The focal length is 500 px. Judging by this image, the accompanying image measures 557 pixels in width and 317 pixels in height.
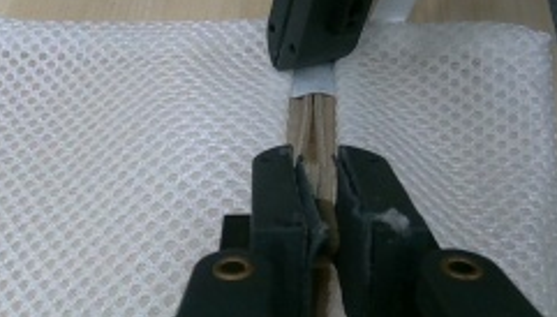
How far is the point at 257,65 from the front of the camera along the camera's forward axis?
0.16 meters

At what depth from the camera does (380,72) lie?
0.513 ft

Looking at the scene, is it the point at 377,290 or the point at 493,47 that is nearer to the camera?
the point at 377,290

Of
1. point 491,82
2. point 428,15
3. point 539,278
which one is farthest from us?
point 428,15

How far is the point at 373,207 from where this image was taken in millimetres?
76

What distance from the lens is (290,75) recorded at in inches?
6.17

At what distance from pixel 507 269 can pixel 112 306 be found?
0.324 ft

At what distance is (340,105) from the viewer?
0.493ft

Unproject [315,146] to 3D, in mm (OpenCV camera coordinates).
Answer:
(11, -3, 145)

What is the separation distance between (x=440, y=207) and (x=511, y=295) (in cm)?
7.1

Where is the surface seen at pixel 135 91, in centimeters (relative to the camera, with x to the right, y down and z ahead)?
(-4.5, -2.1, 15.7)

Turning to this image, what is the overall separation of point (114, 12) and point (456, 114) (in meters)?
0.12

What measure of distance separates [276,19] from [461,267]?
10.1cm

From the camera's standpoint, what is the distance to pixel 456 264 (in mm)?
68

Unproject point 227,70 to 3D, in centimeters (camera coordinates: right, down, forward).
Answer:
(-1.6, -2.8, 15.9)

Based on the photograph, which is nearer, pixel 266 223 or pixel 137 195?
pixel 266 223

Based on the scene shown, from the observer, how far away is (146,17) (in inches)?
6.99

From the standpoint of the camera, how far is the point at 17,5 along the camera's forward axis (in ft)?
0.59

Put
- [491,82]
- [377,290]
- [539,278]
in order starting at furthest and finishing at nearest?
1. [491,82]
2. [539,278]
3. [377,290]

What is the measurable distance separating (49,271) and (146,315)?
0.03 metres

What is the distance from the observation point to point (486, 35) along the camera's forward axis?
0.15 metres

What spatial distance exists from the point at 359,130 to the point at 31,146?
0.317 feet

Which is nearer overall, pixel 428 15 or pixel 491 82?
pixel 491 82
